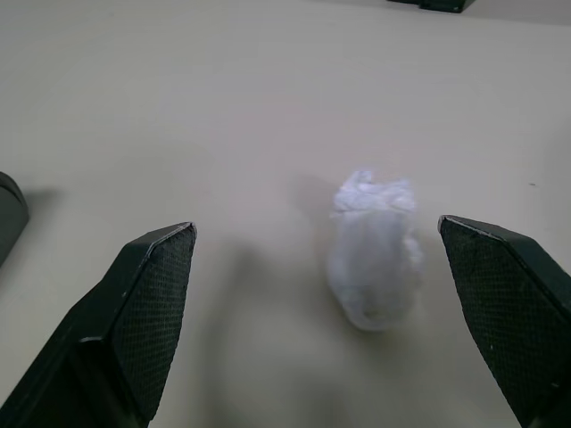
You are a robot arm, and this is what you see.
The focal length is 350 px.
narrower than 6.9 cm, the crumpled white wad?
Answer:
yes
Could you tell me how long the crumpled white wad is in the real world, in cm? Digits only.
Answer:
4.9
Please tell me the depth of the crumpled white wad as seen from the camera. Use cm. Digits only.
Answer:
11.3
